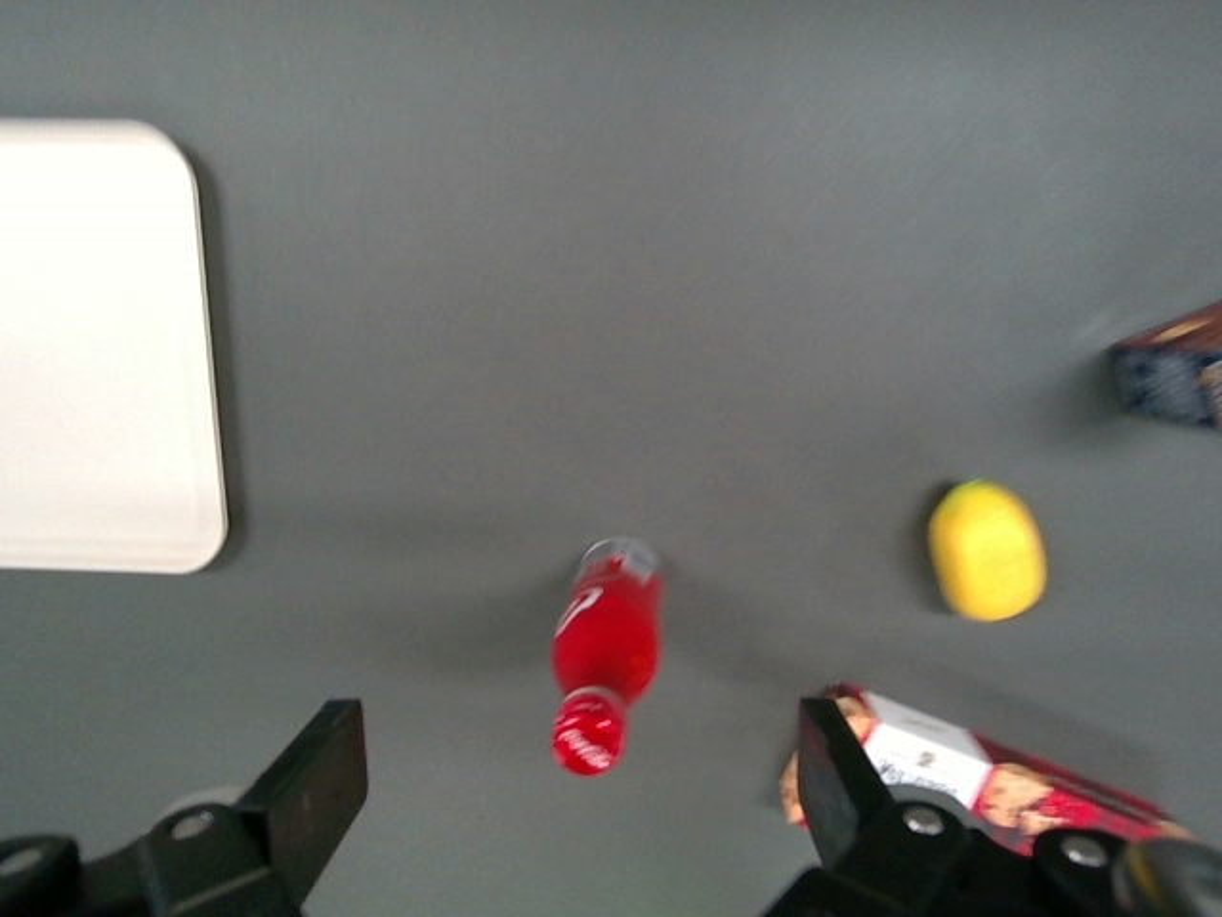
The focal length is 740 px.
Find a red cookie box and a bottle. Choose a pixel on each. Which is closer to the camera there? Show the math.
Red cookie box: pixel (1020, 797), depth ≈ 44.3 cm
Bottle: pixel (604, 644), depth ≈ 33.8 cm
Comparison: 33.8 < 44.3
Closer to the camera: bottle
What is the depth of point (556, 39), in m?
0.405
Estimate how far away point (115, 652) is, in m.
0.488
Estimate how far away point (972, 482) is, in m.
0.427
